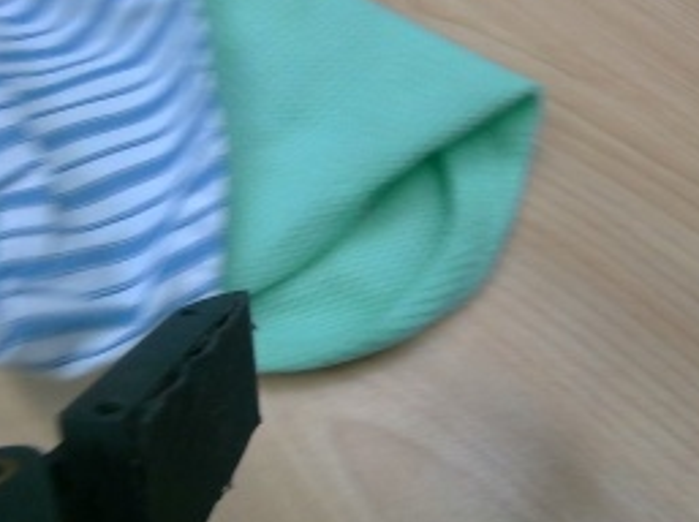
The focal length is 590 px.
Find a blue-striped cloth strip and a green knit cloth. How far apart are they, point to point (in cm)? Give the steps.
Blue-striped cloth strip: at (39, 107), depth ≈ 14.5 cm
Green knit cloth: at (382, 123), depth ≈ 15.6 cm
Offset across the image ≈ 8.4 cm
Depth offset = 15.6 − 14.5 = 1.1 cm
Total distance = √(offset across the image² + depth offset²) = √(8.4² + 1.1²) = 8.5 cm
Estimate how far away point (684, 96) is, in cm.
18.8
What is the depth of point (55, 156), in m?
0.140
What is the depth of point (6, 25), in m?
0.158
